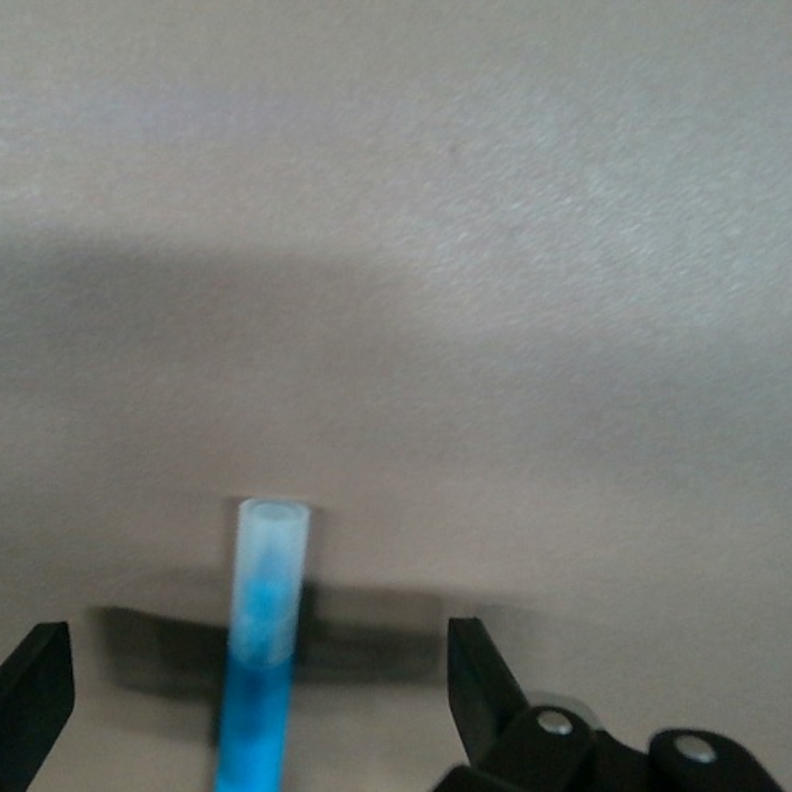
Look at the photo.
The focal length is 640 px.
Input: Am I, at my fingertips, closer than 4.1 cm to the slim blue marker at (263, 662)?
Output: Yes.
